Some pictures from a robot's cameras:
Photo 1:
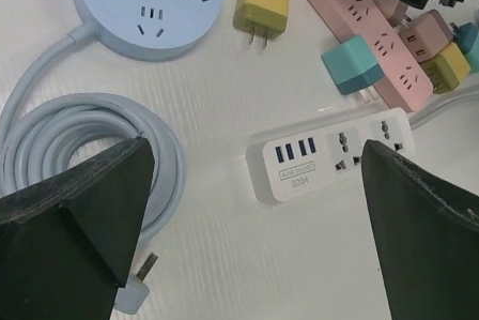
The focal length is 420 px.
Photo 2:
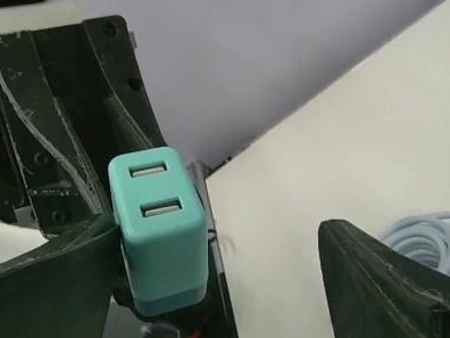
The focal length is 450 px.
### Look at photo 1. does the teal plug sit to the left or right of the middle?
Right.

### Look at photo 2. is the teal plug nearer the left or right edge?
Left.

